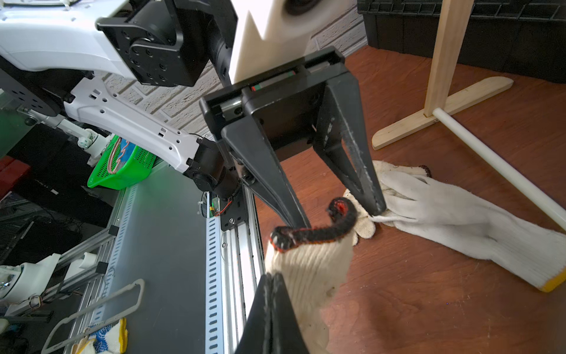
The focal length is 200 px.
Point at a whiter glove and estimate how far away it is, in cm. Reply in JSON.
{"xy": [435, 210], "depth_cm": 27.3}
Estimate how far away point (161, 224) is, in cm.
57.3
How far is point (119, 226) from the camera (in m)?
0.671
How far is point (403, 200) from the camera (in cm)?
29.2
